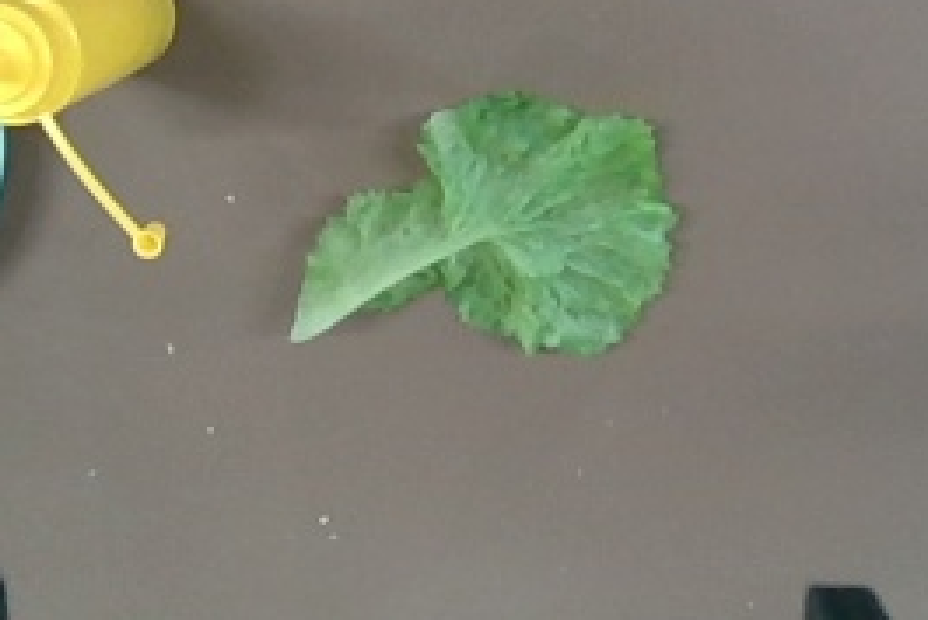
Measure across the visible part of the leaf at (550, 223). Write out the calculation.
True span ≈ 14.4 cm
Edge pixels: (338, 215), (671, 228)
Apparent span = √((671 − 338)² + (228 − 215)²) = 333 px
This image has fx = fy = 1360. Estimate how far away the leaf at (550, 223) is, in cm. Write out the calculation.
Depth = focal length × true span ÷ apparent span = 1360 × 14.4 ÷ 333 = 58.8 cm
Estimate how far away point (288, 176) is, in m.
0.599
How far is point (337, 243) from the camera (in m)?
0.581
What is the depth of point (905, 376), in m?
0.616
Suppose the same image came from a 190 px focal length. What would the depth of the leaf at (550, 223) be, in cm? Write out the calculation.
Depth = focal length × true span ÷ apparent span = 190 × 14.4 ÷ 333 = 8.2 cm
